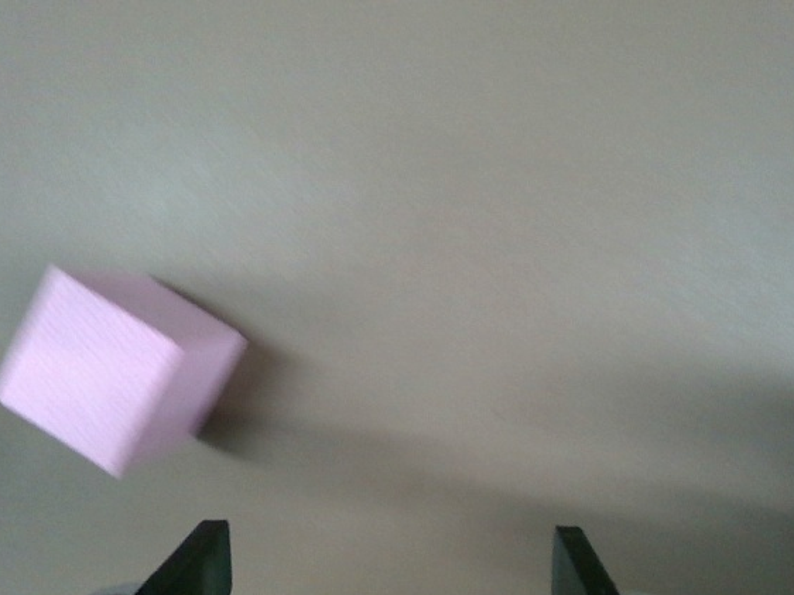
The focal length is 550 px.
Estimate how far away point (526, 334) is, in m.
0.26
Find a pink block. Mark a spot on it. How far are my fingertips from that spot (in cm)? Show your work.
Where the fingertips would meet: pixel (392, 552), depth ≈ 16.4 cm
Pink block: pixel (116, 366), depth ≈ 21.3 cm
Ahead = object depth − fingertip depth = 21.3 − 16.4 = 4.9 cm
Right of the fingertips ≈ -11.1 cm
Down from the fingertips ≈ -5.4 cm
Straight-line distance = √(ahead² + right² + down²) = √(4.9² + (-11.1)² + (-5.4)²) = 13.3 cm
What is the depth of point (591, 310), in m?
0.25
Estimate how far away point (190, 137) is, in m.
0.26
